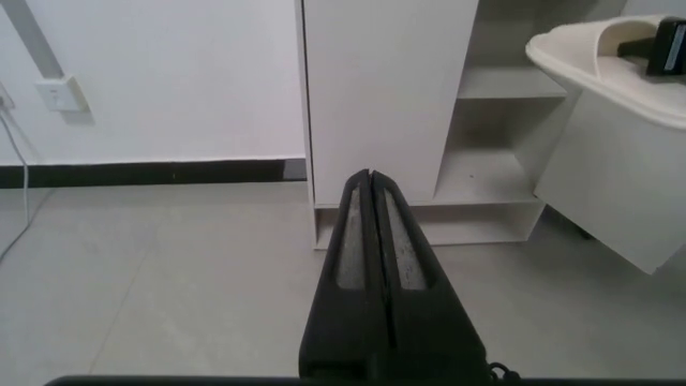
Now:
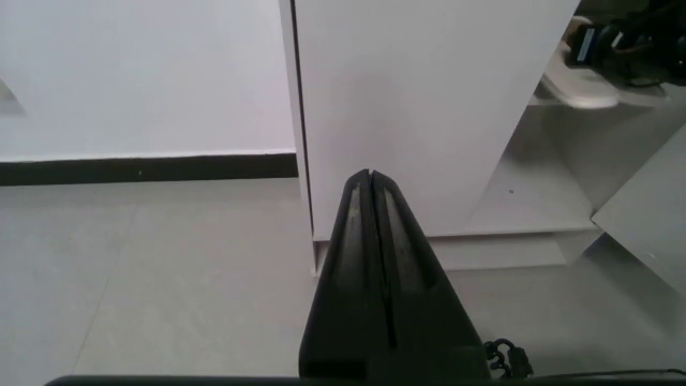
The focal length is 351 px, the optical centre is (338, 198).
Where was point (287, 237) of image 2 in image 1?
[294, 221]
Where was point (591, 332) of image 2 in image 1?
[543, 287]
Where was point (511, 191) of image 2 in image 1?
[469, 173]
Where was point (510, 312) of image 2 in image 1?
[477, 273]
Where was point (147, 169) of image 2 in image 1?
[181, 172]
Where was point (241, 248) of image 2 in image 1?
[257, 229]
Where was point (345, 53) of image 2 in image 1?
[338, 55]
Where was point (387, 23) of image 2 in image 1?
[363, 35]
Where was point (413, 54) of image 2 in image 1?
[380, 55]
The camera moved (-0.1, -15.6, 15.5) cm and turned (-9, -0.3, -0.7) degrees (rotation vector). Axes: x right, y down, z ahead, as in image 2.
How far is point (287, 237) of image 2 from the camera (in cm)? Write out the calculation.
Same point in image 1: (294, 221)
Lens distortion: small
With the camera's turn undone = (294, 221) rotated by (9, 0.3, 0.7) degrees = (296, 165)
Shift in y = 165 - 237 = -72 px
Pixels from centre = 165 - 198 = -33 px
Depth = (focal length · move down - pixels from centre · move ahead) / shift = (351 · (-15.6) - (-33) · 15.5) / (-72) = (-5475.6 - (-511.5)) / (-72) = -4964.1 / (-72) = 68.9 cm
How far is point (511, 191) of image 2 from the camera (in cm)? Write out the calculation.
Same point in image 1: (469, 173)
Lens distortion: small
With the camera's turn undone = (469, 173) rotated by (9, 0.3, 0.7) degrees = (475, 118)
Shift in y = 118 - 191 = -73 px
Pixels from centre = 118 - 198 = -80 px
Depth = (focal length · move down - pixels from centre · move ahead) / shift = (351 · (-15.6) - (-80) · 15.5) / (-73) = (-5475.6 - (-1240)) / (-73) = -4235.6 / (-73) = 58.0 cm
